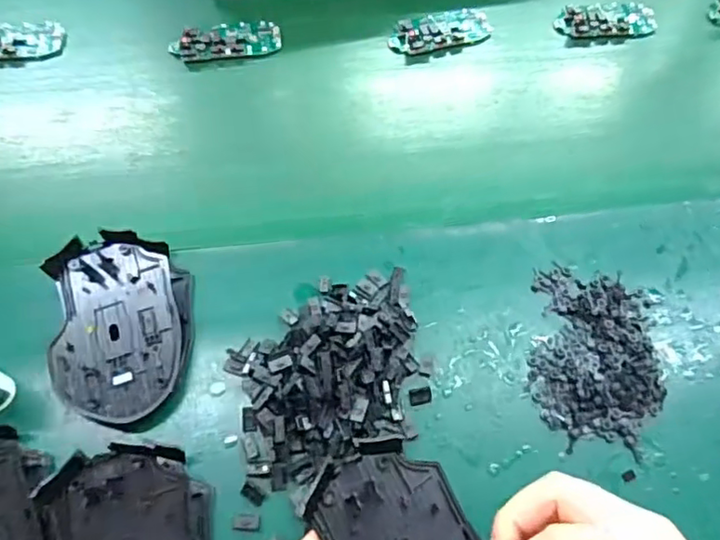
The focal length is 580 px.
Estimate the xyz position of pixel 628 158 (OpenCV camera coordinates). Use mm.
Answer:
(222, -92, 459)

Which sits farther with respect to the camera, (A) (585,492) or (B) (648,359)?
(B) (648,359)

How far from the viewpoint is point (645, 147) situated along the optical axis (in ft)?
1.53

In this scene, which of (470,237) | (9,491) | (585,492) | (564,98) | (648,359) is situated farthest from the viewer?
(564,98)

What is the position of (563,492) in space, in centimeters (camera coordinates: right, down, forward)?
(9.5, 10.3, 27.5)

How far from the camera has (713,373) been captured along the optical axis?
1.211 ft

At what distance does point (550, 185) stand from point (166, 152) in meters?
0.31

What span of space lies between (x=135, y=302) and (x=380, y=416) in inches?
6.63

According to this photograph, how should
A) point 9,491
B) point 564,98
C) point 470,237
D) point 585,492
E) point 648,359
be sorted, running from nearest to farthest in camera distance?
point 585,492, point 9,491, point 648,359, point 470,237, point 564,98

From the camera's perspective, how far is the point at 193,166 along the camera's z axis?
46.6 centimetres

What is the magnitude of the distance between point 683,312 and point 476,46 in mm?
302

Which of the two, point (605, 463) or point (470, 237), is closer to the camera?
point (605, 463)

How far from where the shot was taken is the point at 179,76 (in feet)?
1.68

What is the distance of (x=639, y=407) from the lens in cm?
35.5

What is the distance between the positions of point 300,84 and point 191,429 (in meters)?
0.30

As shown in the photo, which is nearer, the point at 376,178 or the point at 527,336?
the point at 527,336

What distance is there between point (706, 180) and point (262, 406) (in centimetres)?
37.6

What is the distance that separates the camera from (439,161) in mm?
458

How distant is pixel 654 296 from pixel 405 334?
177mm

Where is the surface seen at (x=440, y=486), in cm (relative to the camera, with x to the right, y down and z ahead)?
(4.0, 10.6, 29.4)

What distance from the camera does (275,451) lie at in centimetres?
34.7

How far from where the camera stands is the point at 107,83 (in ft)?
1.68

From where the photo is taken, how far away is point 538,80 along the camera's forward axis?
0.50 metres
